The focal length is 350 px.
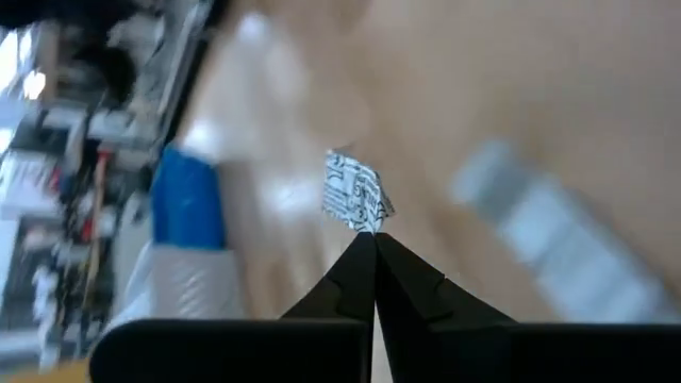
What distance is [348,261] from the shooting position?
0.084 m

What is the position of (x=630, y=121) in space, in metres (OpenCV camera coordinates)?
(0.094, -0.024, 0.111)

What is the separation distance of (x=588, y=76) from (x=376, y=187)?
0.281 feet

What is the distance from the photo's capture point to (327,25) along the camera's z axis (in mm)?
263

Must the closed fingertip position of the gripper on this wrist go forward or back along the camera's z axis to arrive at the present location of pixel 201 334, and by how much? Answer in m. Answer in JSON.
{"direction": "back", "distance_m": 0.075}

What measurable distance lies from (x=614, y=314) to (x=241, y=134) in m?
0.359

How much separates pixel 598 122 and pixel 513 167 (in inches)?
1.27

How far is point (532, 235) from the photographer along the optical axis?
13.2 cm

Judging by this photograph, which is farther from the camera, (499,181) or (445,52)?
(445,52)

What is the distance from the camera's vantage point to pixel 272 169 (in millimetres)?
315

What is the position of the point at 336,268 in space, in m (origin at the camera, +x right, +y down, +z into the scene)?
(-0.001, 0.017, 0.080)

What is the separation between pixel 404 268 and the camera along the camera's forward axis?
0.262 ft

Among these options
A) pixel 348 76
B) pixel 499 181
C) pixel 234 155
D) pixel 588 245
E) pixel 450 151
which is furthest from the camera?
pixel 234 155

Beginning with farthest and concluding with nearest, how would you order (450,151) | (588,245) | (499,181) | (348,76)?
(348,76), (450,151), (499,181), (588,245)

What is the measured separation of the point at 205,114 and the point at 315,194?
1.103ft

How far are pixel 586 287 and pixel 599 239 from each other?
1.7cm

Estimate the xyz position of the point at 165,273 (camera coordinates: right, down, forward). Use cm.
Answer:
(-15.8, 7.1, 30.5)

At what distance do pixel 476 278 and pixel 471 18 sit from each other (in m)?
0.120

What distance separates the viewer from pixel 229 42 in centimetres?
45.5

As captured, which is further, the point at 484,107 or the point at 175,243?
the point at 175,243

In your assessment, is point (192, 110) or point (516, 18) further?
point (192, 110)

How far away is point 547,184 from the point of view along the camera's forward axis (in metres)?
0.129

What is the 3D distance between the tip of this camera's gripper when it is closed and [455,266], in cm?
6.5

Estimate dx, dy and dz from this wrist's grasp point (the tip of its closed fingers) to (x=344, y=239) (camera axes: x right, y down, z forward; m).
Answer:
(-0.009, 0.010, 0.114)

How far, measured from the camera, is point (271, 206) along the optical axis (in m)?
0.310

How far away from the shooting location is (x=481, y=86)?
0.509 feet

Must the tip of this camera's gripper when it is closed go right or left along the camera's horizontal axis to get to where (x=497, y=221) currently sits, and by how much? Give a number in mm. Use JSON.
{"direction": "right", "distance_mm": 54}
